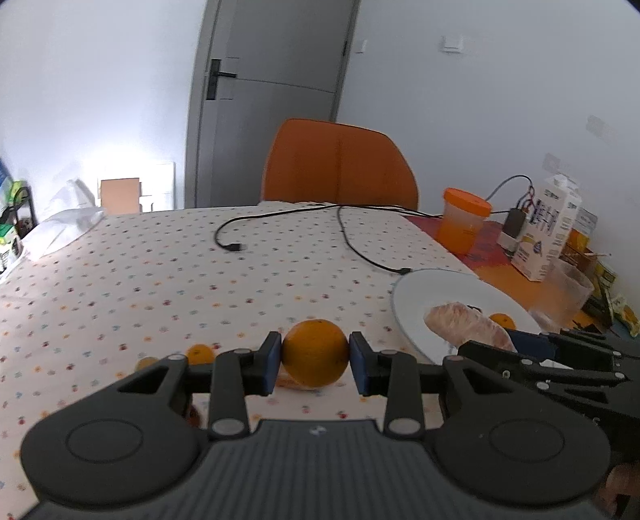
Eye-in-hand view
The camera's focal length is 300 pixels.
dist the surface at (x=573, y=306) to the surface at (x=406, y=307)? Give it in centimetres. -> 26.9 centimetres
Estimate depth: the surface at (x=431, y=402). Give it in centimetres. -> 23.0 centimetres
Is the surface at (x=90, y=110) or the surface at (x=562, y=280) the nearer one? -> the surface at (x=562, y=280)
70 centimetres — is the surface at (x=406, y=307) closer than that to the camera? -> yes
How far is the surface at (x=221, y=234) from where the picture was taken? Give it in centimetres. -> 42.4 centimetres
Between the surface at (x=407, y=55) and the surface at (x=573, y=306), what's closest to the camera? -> the surface at (x=573, y=306)
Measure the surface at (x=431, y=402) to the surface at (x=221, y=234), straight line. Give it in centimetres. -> 35.0 centimetres
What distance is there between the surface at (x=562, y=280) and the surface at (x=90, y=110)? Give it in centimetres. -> 188.4 centimetres
